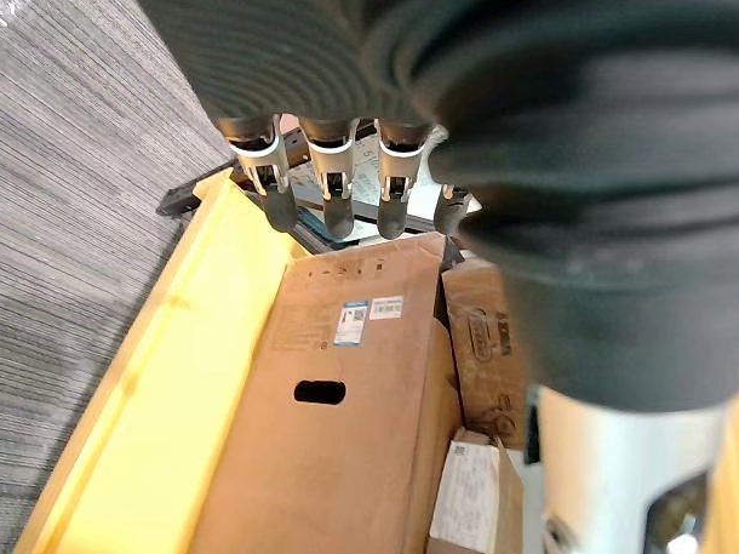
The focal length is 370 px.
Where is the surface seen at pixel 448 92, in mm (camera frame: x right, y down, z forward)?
(12, -29, 58)

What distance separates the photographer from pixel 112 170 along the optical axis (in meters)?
0.573

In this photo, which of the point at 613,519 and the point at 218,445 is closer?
the point at 613,519

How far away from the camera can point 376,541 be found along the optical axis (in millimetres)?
298

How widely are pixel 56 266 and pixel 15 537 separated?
1.094 ft

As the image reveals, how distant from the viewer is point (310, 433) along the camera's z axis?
391 mm

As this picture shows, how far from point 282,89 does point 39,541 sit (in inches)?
17.88

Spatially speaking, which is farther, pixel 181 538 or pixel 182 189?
pixel 182 189

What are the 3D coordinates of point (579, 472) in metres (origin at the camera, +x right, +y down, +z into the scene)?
(0.037, 0.034, 0.062)

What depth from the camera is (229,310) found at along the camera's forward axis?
49.5 cm

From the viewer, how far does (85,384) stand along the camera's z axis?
1.638ft

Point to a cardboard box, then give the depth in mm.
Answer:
(328, 477), 353 mm

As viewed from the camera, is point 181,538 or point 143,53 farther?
point 143,53

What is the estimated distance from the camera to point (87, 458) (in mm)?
351

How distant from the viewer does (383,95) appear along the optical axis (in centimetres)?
7.5

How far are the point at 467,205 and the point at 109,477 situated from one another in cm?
43.4

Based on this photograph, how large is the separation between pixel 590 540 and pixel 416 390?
0.293 meters

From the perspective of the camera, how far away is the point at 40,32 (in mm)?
522
